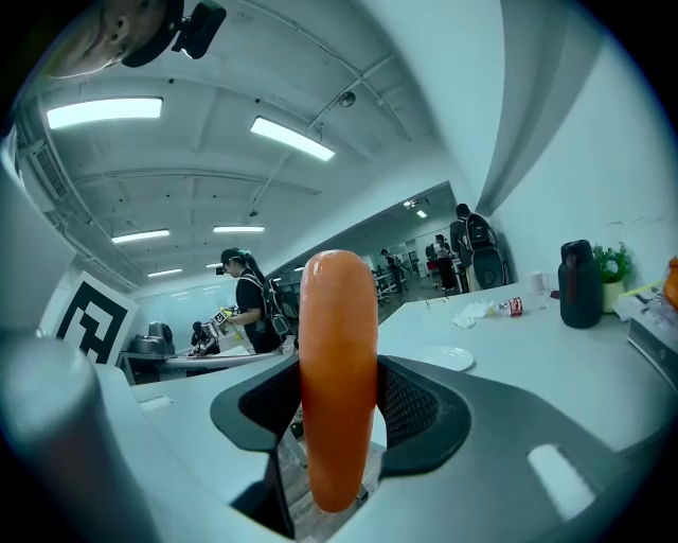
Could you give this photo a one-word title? Grasp
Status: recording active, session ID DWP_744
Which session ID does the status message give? DWP_744
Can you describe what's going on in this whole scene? A dark gripper holds up a smooth orange object above a white table in a large, brightly lit room. A plate, a dark bottle and a small green plant sit on the table to the right. Several people wearing backpacks are standing in the background, one of them working at another table.
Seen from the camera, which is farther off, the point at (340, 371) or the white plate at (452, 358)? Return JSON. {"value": "white plate"}
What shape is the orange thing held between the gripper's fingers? Long and rounded, tapering towards the bottom
